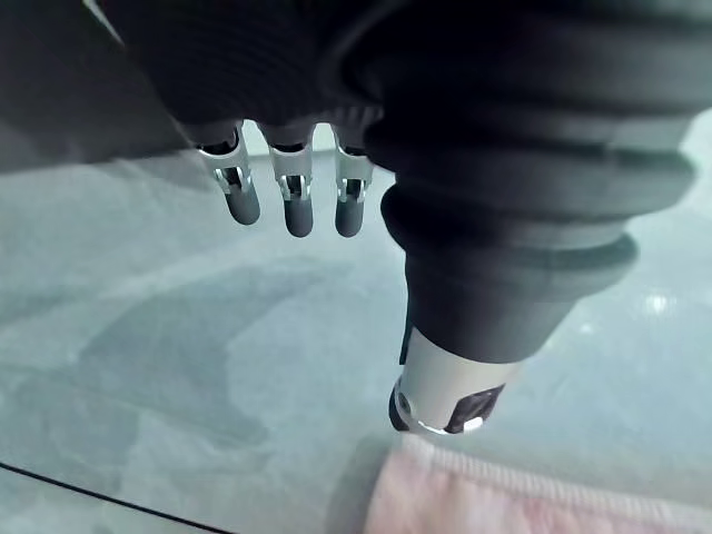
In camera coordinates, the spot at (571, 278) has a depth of 6 cm.
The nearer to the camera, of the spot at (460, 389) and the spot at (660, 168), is the spot at (660, 168).
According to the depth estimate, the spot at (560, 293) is 6 cm from the camera.
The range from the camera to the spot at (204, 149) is 12 cm.
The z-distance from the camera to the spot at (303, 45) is 6 cm.
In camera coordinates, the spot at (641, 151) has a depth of 5 cm.
